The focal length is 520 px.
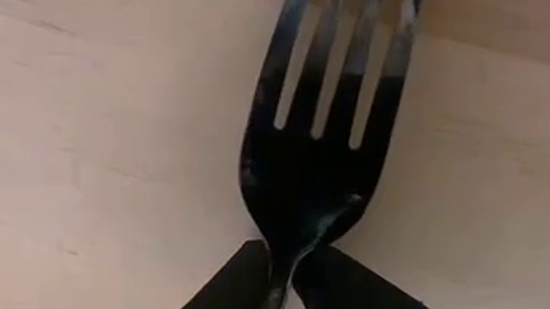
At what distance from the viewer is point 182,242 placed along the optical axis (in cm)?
9.9

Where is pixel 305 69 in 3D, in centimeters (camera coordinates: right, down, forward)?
(0.5, -1.3, 8.3)

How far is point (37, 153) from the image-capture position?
9.9 cm

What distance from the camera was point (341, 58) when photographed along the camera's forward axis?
82mm

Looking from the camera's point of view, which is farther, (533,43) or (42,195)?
(42,195)

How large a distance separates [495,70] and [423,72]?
1.1cm

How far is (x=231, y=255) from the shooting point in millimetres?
98

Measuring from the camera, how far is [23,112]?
0.318ft

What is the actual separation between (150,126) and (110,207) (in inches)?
0.75

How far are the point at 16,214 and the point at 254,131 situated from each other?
5.6 centimetres

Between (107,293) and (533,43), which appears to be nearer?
(533,43)

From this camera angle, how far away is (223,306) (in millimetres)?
72

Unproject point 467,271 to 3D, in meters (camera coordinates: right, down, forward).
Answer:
(0.034, 0.021, 0.092)

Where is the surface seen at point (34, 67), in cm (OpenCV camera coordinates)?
(-4.5, -1.6, 9.4)

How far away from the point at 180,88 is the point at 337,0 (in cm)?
3.0

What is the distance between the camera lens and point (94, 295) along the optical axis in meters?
0.106

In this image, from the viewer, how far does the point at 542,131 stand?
0.276 feet

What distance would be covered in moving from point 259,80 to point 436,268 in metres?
0.045

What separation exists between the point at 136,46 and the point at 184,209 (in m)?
0.031

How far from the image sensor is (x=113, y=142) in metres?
0.096
